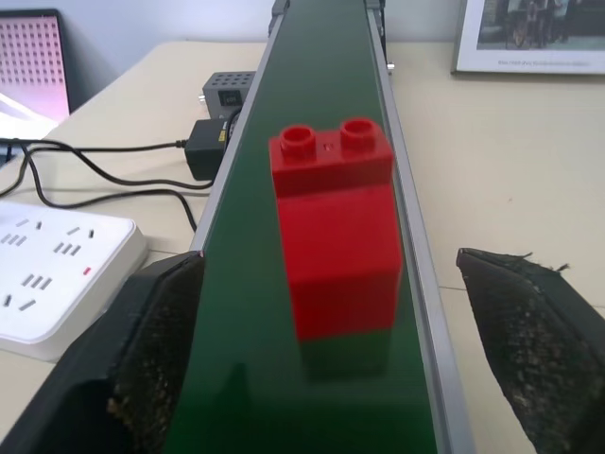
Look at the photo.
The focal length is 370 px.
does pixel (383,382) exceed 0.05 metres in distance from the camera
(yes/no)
Yes
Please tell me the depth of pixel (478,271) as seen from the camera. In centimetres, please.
9.0 centimetres from the camera.
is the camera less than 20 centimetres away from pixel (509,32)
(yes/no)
No
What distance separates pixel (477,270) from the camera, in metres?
Roughly 0.090 metres.
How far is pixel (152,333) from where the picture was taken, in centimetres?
6.5 centimetres, roughly.
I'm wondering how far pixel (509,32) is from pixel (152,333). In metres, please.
Estimated: 0.457 metres.
